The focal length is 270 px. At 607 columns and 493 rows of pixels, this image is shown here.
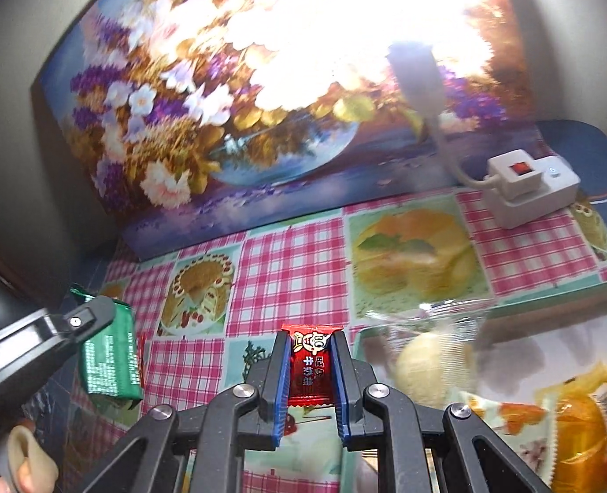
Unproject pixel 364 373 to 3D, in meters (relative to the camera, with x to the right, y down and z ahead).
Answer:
(0.022, 0.046, 0.089)

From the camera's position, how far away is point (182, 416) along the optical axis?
0.067 metres

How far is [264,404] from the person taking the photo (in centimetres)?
7.1

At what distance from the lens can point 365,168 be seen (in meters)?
0.264

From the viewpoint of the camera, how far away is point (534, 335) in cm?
13.8

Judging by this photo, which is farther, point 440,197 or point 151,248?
point 151,248

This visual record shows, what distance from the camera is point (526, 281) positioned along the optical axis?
0.165 metres

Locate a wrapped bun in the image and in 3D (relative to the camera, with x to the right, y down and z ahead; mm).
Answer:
[427,366], at (67, 63, 124)

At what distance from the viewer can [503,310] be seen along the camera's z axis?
0.142 meters

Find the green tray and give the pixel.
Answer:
(566,304)

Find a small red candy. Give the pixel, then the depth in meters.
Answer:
(309, 366), 0.111 meters

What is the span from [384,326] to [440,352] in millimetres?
46

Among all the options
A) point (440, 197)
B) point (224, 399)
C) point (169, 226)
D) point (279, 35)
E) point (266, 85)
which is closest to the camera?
point (224, 399)

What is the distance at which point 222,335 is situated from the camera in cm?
25.3

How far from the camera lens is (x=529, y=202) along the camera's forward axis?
177mm

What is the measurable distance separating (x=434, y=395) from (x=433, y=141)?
225 mm

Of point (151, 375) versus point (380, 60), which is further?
point (151, 375)

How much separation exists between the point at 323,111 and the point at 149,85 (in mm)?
201

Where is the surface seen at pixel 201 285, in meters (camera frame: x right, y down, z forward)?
(-0.124, 0.046, 0.312)

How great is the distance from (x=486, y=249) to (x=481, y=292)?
0.147ft
